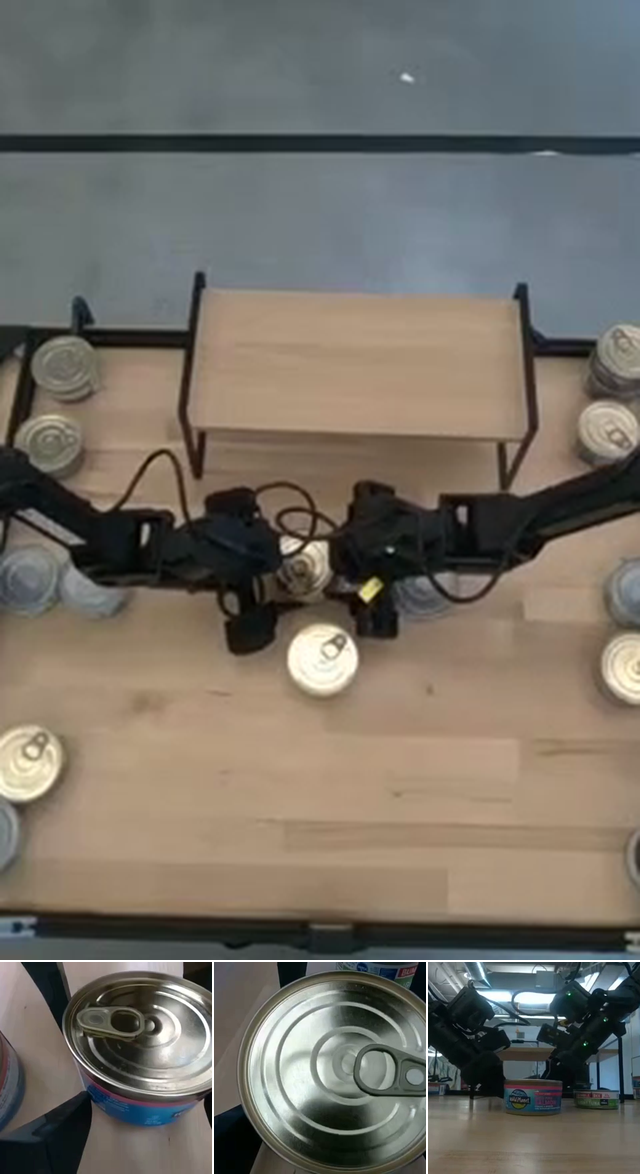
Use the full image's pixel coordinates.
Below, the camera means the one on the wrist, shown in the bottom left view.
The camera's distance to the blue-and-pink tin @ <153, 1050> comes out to 9 cm.
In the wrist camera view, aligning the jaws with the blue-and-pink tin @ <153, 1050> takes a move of 0 cm right and 3 cm up.
